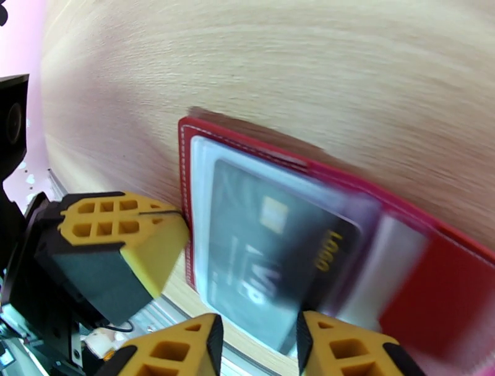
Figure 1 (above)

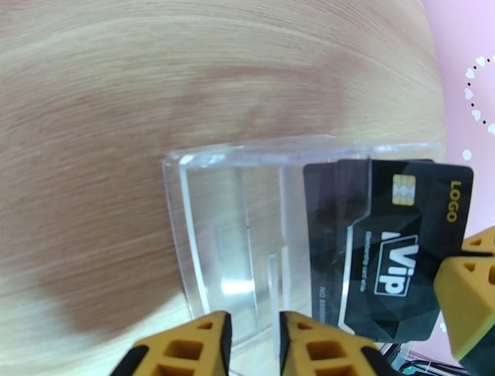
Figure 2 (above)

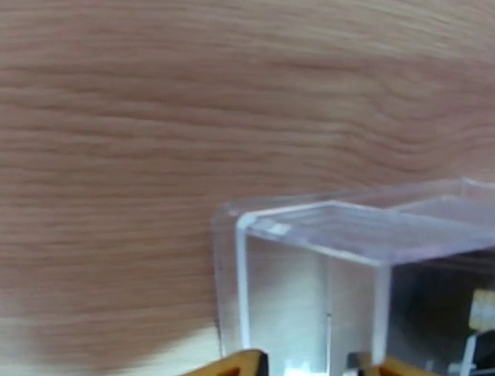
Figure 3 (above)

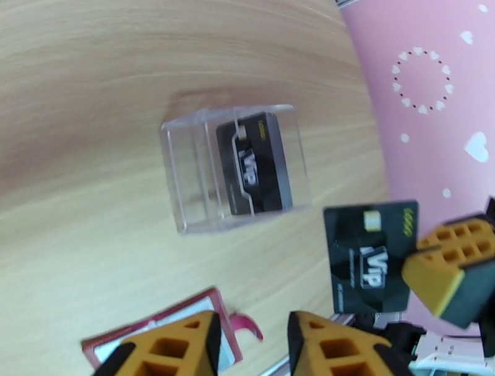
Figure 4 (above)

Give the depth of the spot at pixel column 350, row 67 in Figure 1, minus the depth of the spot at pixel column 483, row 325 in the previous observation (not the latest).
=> -3.6 centimetres.
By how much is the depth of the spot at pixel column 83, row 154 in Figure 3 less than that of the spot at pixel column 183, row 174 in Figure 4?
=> 15.3 centimetres.
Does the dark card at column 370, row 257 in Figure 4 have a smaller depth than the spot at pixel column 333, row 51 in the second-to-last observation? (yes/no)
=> No.
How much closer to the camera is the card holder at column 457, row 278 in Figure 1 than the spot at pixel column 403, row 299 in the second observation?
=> 3.1 centimetres.
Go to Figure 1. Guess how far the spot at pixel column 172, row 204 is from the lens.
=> 13.7 centimetres.
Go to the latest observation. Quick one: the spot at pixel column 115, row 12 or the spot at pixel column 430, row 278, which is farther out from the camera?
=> The spot at pixel column 115, row 12.
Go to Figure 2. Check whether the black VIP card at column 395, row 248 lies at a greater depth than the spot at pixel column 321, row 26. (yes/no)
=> No.
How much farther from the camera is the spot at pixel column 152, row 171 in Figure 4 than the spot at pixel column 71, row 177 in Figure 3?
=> 13.4 centimetres.
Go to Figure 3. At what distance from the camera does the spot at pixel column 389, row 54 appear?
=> 11.6 centimetres.
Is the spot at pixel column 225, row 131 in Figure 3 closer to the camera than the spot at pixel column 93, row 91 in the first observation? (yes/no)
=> Yes.
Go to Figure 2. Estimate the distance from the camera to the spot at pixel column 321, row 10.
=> 12.9 centimetres.
